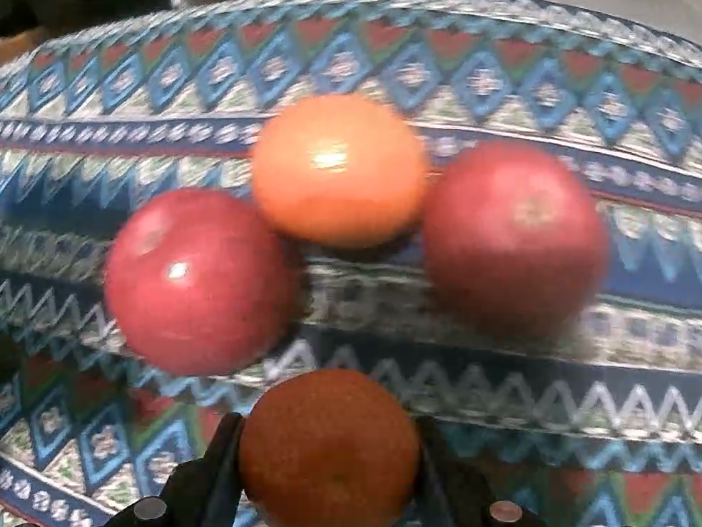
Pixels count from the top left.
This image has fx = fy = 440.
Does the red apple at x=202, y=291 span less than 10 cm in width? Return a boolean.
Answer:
True
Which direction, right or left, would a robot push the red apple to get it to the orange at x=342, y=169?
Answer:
Right.
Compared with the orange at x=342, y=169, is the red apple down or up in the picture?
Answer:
Down.
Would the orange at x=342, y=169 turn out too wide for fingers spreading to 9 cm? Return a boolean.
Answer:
False
